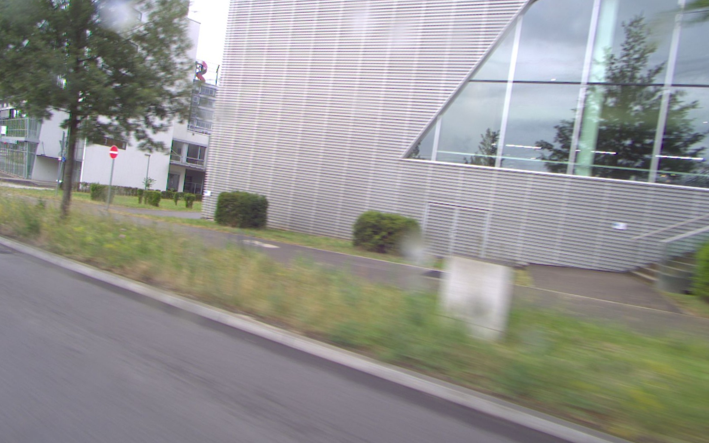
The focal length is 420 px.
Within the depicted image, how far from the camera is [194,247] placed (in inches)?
345

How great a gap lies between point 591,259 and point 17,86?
17459 millimetres

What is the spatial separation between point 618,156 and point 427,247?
1407 centimetres

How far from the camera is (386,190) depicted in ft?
59.0

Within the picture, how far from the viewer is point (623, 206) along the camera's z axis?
1486cm

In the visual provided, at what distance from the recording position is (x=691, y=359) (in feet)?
17.6

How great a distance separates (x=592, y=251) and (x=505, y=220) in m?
3.05

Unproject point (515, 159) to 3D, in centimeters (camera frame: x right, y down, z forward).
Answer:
(618, -231, 1645)

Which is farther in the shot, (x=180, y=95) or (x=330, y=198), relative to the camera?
(x=330, y=198)

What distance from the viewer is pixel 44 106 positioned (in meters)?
9.33

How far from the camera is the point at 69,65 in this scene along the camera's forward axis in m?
9.26

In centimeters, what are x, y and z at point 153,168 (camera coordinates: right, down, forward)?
(-2444, -618, 5061)

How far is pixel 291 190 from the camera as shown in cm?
1964

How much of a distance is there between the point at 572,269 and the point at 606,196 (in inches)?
109

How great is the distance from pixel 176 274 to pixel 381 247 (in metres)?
7.78

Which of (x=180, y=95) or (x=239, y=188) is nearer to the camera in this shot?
(x=180, y=95)

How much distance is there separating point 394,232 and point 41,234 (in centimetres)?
937

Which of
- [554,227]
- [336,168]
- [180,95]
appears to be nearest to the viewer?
[180,95]

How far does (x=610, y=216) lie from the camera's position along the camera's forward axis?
15.0 meters

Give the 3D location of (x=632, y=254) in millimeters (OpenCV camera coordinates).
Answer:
(9437, 1095, 14709)

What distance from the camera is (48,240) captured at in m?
8.62

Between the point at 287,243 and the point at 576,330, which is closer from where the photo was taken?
the point at 576,330

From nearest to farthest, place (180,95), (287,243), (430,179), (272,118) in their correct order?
(180,95), (287,243), (430,179), (272,118)
